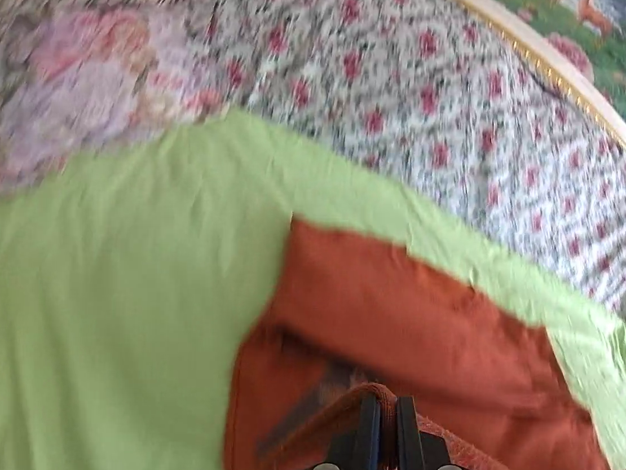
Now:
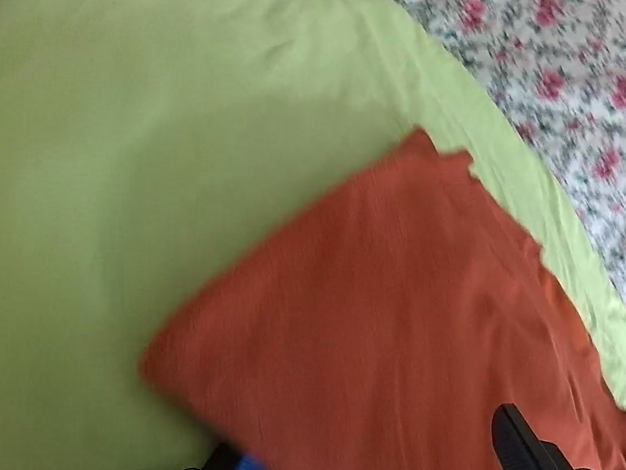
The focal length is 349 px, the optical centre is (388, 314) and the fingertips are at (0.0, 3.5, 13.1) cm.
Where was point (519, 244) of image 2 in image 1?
[387, 252]
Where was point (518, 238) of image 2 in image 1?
[385, 249]
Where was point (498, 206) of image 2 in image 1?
[364, 234]
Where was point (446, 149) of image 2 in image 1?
[319, 214]
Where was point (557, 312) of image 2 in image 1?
[433, 284]
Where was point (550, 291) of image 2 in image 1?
[423, 271]
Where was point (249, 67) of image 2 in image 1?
[191, 232]
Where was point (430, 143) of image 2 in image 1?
[308, 223]
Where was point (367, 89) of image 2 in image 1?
[257, 204]
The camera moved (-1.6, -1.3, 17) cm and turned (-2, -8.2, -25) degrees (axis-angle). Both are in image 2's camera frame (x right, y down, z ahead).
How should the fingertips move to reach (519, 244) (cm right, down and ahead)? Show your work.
Match in image 1: (387, 252)
Lens distortion: too large to triangulate
Depth ≈ 30.6 cm
Right of the camera ≈ 12.3 cm
Down from the camera ≈ -6.6 cm
Offset = (right, down, depth) - fingertips = (12.3, -6.6, 30.6) - (0.0, 3.5, 13.1) = (12.3, -10.1, 17.5) cm
If I closed now, would that point be between the fingertips? no
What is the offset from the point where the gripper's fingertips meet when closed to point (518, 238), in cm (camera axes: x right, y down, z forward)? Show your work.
Match in image 1: (385, 249)
Lens distortion: too large to triangulate
Depth ≈ 30.8 cm
Right of the camera ≈ 12.2 cm
Down from the camera ≈ -7.2 cm
Offset = (right, down, depth) - fingertips = (12.2, -7.2, 30.8) - (0.0, 3.5, 13.1) = (12.2, -10.7, 17.7) cm
If I closed now, would that point be between the fingertips? no
